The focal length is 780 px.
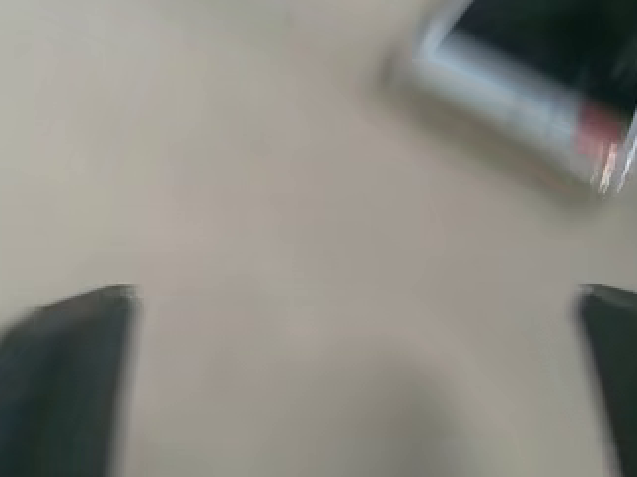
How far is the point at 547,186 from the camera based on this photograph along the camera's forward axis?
7.35 inches

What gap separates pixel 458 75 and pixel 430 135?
0.027 metres

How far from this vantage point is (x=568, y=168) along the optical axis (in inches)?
7.60

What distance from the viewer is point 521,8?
9.17 inches

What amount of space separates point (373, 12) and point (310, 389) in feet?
0.398

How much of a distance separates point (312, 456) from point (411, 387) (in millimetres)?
23

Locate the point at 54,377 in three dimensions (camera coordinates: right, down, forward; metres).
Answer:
(-0.025, 0.013, 0.071)

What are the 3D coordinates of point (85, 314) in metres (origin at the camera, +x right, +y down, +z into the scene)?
(-0.027, 0.009, 0.087)

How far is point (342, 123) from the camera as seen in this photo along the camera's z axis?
0.594ft

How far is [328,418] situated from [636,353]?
52mm

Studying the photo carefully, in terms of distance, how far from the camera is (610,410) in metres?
0.101

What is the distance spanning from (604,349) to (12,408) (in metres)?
0.076

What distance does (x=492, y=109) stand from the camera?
20.0 cm

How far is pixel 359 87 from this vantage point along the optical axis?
0.628 feet

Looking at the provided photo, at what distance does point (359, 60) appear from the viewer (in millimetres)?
198

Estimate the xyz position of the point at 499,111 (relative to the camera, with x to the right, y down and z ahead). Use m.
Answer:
(0.046, -0.032, 0.200)

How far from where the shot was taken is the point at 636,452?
0.089m
